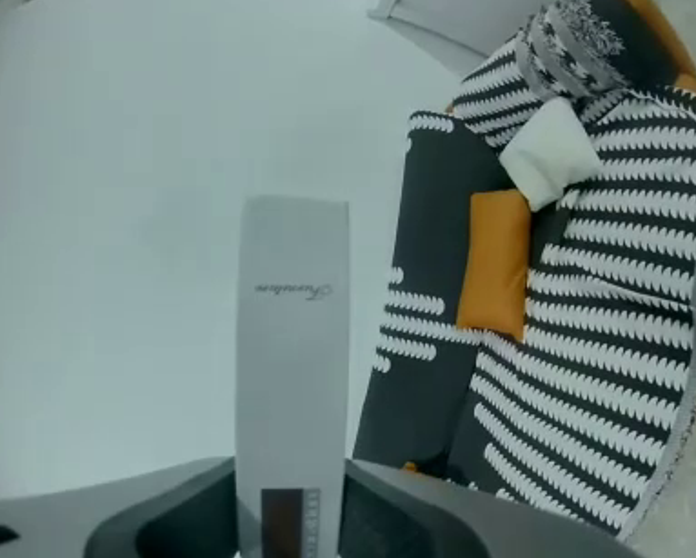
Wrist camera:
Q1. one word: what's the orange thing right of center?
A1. cushion

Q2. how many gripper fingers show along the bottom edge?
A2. two

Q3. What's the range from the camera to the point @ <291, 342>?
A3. 8.4 centimeters

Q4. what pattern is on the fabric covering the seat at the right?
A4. black and white jagged stripes

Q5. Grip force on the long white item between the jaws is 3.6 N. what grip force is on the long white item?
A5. 3.6 N

